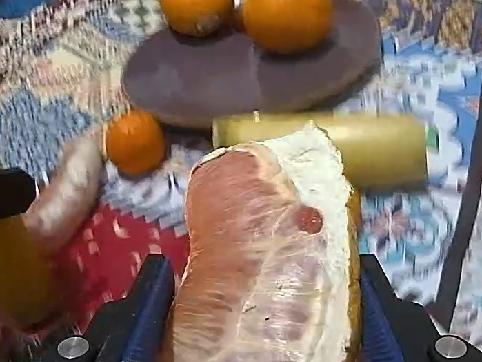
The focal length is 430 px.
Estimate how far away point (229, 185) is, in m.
0.130
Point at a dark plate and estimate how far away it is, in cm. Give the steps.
Pixel: (187, 79)
Opposite edges: (124, 90), (380, 42)
Span in the image = √((380 − 124)² + (90 − 42)²) = 260 px
Real span ≈ 18.3 cm
Depth = focal length × real span ÷ span in the image = 430 × 18.3 ÷ 260 = 30.3 cm
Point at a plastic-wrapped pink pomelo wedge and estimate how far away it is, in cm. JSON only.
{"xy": [260, 342], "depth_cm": 9.2}
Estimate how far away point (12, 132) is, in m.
0.301
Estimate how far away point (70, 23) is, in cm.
42.7
